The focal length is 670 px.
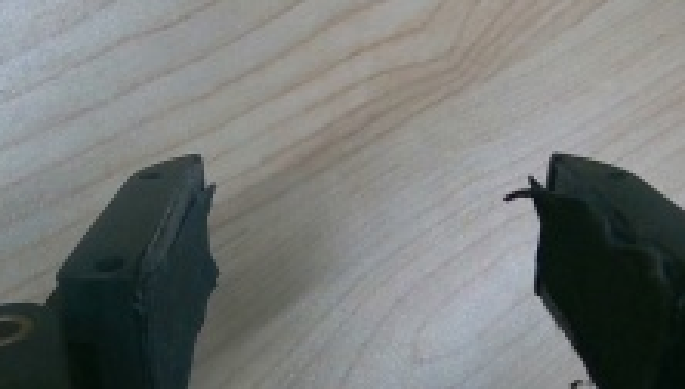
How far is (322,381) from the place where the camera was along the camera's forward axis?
0.14 metres

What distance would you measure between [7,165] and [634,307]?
0.12 meters

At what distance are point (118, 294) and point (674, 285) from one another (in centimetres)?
6.3

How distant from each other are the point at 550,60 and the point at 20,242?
13.1 cm

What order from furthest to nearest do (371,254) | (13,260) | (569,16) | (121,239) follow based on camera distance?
1. (569,16)
2. (371,254)
3. (13,260)
4. (121,239)

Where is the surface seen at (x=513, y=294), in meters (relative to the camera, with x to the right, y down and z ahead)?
(0.041, 0.024, 0.161)

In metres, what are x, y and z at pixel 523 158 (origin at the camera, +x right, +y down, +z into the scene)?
(0.044, -0.009, 0.166)

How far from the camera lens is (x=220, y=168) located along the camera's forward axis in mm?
144

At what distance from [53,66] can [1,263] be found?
4.1 centimetres

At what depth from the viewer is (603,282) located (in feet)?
0.29

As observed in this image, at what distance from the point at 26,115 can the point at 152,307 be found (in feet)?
0.25

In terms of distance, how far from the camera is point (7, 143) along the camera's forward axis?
0.13 m

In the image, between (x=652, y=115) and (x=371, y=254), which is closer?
(x=371, y=254)

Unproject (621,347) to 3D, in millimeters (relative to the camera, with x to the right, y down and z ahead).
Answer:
(35, 19, 84)

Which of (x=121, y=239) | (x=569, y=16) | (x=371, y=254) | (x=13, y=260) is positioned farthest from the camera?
(x=569, y=16)

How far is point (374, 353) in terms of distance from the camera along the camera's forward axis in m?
0.15

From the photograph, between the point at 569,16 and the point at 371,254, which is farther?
the point at 569,16

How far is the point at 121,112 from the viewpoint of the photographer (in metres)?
0.14

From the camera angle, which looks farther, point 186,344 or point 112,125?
point 112,125

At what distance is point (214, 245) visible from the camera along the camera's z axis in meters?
0.14

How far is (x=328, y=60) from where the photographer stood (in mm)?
154

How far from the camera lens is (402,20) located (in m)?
0.16

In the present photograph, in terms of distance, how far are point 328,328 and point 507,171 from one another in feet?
0.19
